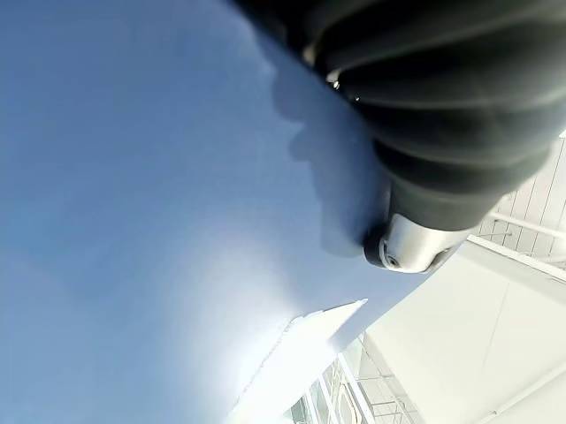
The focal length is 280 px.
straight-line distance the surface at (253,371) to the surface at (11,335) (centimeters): 12
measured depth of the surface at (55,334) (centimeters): 8
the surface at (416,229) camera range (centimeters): 9
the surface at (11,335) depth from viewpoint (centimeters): 7
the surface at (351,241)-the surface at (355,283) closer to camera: surface at (351,241)
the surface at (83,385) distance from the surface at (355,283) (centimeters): 12
